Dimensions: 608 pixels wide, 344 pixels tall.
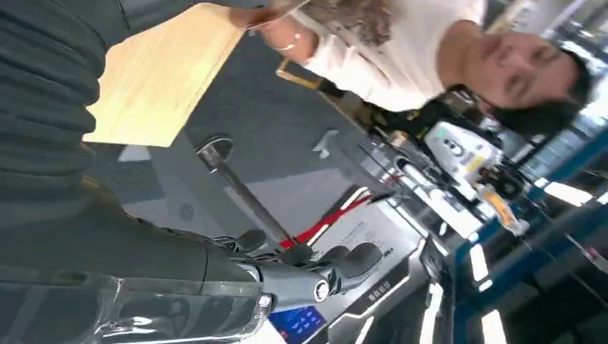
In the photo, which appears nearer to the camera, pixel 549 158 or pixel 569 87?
pixel 569 87

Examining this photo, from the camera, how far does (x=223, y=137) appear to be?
2.121m

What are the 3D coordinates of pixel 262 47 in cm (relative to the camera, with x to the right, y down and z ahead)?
(-24.6, -73.7, 180.1)

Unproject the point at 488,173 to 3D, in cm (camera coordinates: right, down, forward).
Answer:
(107.3, -0.6, 179.4)

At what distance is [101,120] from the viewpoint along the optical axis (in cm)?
47.1

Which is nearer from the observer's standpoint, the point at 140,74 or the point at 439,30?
the point at 140,74

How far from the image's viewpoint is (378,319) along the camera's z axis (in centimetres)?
644.8

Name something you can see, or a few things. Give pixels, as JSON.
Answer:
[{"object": "card", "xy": [279, 11]}]

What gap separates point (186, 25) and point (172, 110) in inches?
6.33

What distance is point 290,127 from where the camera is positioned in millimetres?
2772

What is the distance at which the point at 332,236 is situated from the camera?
6.717m

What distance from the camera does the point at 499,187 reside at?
1.829 m

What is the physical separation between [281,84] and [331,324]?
584.4cm

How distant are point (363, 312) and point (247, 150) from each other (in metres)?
5.377

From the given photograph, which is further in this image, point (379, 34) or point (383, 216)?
point (383, 216)

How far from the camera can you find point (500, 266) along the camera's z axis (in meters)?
3.849

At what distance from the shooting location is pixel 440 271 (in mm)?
4867

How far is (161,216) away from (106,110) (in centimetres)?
201.4
